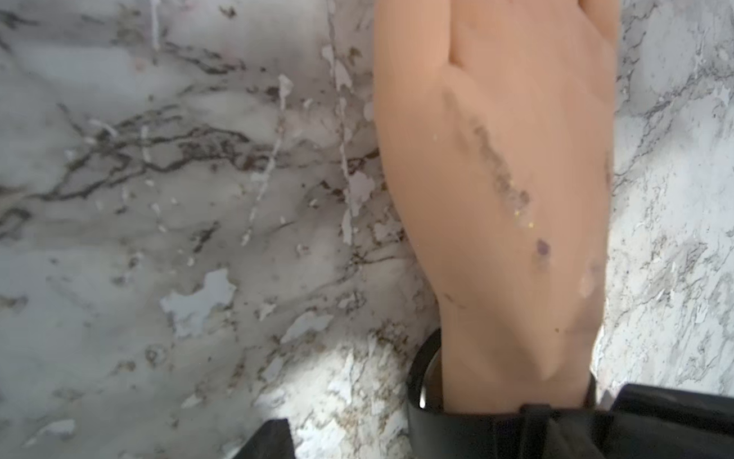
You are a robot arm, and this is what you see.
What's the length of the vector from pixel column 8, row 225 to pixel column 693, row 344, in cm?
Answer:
Looks like 39.6 centimetres.
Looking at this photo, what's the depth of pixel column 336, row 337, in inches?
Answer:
4.5 inches from the camera.
